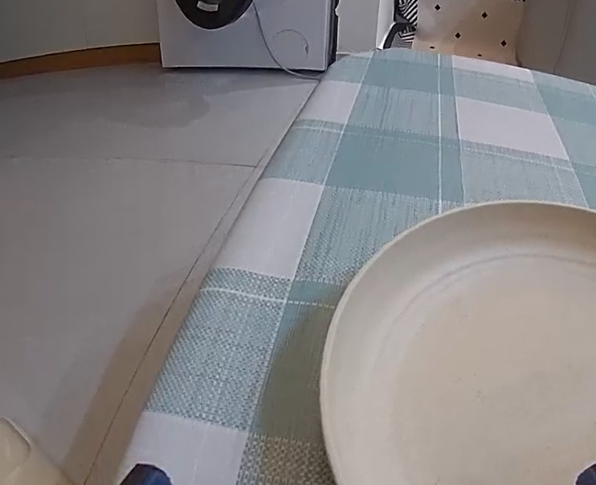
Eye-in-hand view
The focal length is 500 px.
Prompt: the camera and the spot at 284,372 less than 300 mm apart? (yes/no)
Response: Yes

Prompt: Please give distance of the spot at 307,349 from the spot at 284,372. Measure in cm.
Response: I'd say 1.3 cm.

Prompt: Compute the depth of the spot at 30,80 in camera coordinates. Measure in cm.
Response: 185.3 cm.

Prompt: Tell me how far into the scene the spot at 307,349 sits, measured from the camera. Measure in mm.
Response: I'd say 176 mm.

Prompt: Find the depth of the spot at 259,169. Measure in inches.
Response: 45.7 in or so.

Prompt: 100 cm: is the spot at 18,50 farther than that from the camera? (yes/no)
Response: Yes

